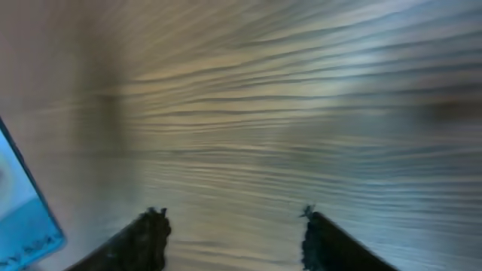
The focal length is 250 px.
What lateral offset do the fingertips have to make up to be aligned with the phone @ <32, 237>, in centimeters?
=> 16.7 cm to the left
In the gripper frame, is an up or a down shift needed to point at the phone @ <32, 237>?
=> down
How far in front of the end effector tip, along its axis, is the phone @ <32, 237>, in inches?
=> 2.8 in
